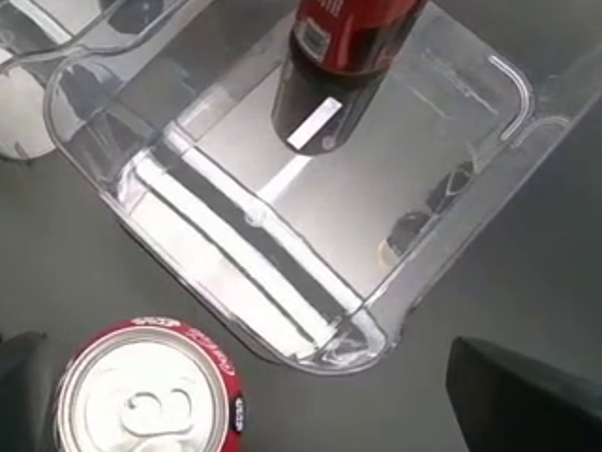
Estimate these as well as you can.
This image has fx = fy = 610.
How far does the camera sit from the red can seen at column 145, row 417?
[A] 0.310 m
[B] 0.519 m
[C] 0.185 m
C
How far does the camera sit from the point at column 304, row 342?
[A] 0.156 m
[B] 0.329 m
B
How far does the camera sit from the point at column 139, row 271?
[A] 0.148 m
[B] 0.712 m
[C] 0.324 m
C
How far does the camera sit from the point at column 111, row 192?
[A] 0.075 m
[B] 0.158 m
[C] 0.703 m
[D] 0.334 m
D
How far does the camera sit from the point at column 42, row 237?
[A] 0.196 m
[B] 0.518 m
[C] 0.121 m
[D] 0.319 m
D
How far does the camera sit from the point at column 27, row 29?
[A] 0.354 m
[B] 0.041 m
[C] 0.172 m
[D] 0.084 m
A
